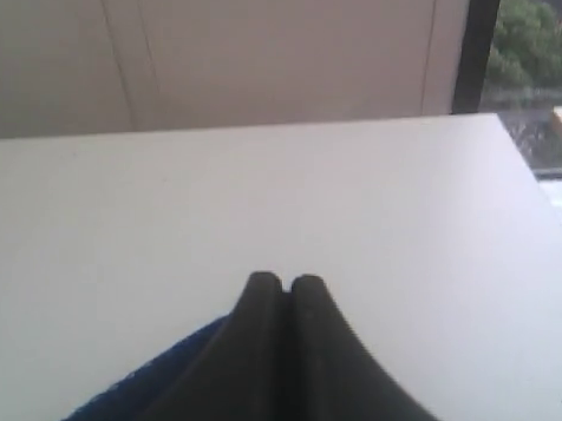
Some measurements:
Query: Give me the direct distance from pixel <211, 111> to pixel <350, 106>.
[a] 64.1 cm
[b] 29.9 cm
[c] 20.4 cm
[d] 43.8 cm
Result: c
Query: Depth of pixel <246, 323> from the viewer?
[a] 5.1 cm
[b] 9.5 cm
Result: b
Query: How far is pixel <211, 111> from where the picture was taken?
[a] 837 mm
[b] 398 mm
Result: a
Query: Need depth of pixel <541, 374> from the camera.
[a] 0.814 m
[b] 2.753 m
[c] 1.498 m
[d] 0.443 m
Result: d
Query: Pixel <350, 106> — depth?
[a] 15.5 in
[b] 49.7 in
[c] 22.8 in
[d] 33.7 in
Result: d
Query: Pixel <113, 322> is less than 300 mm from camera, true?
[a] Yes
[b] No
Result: b
